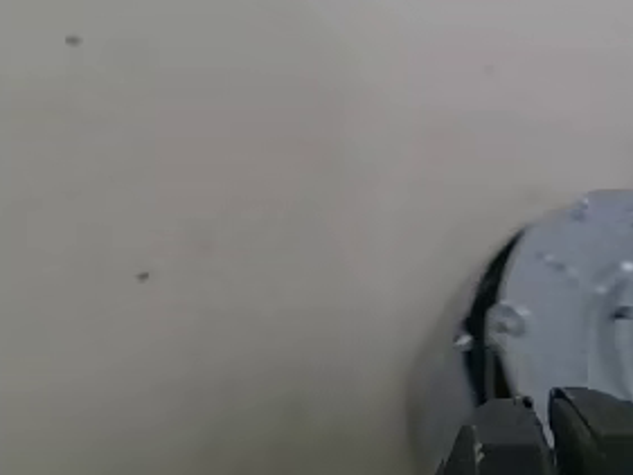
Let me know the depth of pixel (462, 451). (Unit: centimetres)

8.0 cm

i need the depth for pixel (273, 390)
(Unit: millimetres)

165 mm

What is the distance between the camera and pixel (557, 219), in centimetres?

14.2 cm

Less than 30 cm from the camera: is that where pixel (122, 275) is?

yep

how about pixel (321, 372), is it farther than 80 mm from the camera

yep

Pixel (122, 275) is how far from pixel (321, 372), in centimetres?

4.0 cm

